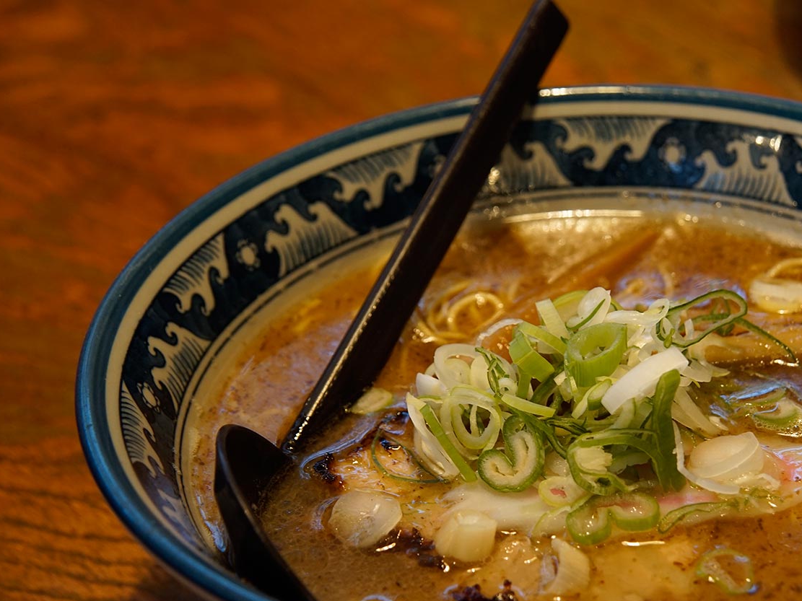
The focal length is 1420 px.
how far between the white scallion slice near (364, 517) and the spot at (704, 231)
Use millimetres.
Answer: 145 millimetres
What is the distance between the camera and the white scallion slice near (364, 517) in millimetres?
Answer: 318 millimetres
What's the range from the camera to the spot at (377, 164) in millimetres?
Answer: 393 millimetres
